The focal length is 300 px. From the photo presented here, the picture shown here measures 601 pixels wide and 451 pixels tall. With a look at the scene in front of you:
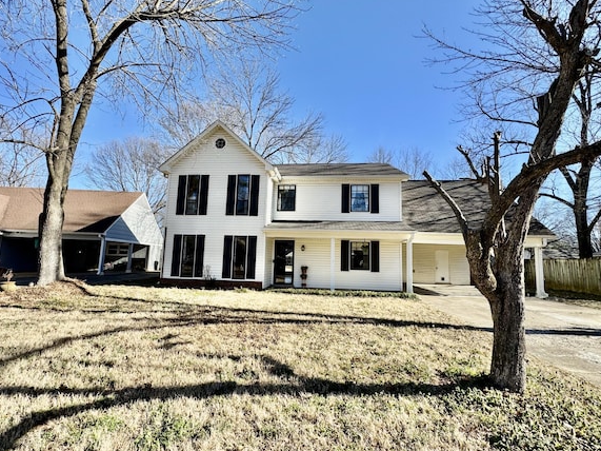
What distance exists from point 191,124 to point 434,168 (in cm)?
2316

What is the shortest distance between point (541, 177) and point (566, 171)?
54.9 feet

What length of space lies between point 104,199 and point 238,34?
668 inches

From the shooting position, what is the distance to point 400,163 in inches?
1248

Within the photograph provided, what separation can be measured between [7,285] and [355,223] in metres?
12.5

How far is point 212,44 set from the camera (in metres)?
8.55

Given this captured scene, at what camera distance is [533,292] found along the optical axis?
593 inches

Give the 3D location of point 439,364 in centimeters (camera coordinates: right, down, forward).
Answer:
(208, 208, 453)

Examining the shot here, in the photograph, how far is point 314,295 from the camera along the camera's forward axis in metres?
12.1

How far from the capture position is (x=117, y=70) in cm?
921

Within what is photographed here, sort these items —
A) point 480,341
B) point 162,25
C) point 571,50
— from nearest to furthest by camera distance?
point 571,50 → point 480,341 → point 162,25

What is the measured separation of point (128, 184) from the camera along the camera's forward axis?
29.9 m

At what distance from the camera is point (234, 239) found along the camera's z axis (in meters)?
13.6

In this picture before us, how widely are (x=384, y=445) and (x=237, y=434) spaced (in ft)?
4.14

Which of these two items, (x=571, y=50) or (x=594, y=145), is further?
(x=571, y=50)

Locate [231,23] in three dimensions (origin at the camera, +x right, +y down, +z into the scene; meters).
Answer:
(-1.89, -5.46, 8.24)

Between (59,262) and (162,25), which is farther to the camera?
(59,262)

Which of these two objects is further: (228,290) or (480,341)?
(228,290)

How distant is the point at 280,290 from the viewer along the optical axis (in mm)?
12990

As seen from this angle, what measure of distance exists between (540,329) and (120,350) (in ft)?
29.3

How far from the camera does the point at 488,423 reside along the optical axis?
2.95m

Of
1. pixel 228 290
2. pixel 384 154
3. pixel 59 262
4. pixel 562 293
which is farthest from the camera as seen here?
pixel 384 154

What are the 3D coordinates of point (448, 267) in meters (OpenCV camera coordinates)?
(8.62, 2.43, 17.68)
